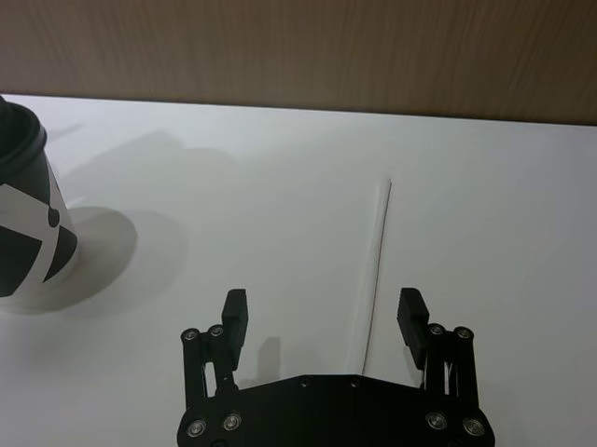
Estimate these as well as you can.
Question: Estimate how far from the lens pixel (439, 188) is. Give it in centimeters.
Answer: 32.5 centimeters.

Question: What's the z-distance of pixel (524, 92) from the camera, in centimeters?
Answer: 36.9 centimeters.

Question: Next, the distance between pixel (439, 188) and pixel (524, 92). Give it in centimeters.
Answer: 15.3 centimeters.

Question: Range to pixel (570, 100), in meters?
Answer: 0.371 meters.

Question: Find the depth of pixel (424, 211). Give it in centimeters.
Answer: 30.4 centimeters.

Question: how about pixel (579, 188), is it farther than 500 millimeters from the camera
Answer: No.

